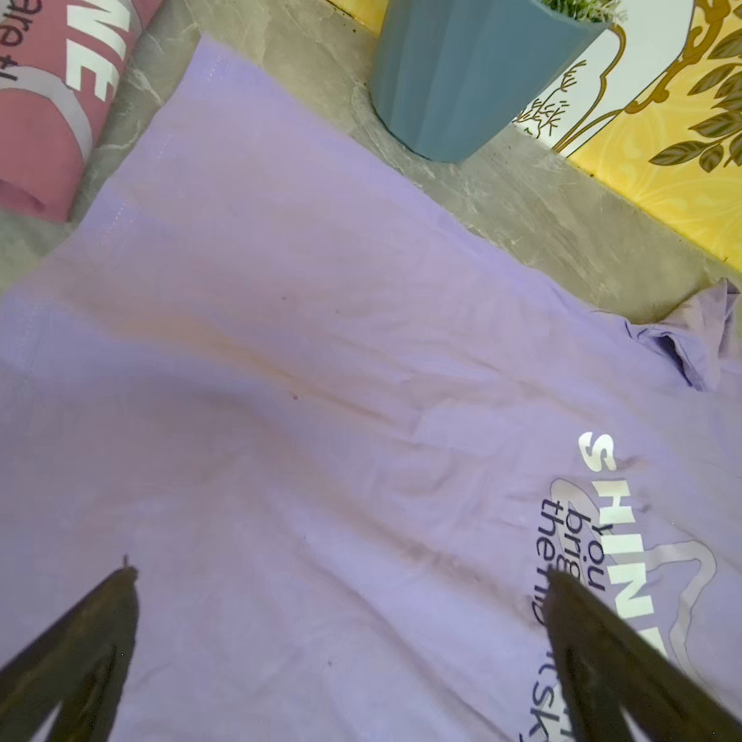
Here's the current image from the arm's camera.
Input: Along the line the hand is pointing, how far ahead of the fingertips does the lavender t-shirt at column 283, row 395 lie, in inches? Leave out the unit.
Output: 5.2
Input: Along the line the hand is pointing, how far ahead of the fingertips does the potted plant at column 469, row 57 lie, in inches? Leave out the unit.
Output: 9.5
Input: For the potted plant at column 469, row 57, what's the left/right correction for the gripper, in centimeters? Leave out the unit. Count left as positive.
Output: -8.2
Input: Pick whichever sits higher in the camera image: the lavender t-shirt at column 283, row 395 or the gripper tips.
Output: the lavender t-shirt at column 283, row 395
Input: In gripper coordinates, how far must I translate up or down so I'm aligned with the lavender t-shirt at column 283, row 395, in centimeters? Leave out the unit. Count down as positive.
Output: 3.1
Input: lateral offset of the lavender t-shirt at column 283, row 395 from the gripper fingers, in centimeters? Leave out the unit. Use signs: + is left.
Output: 2.8
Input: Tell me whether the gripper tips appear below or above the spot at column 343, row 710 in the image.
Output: above
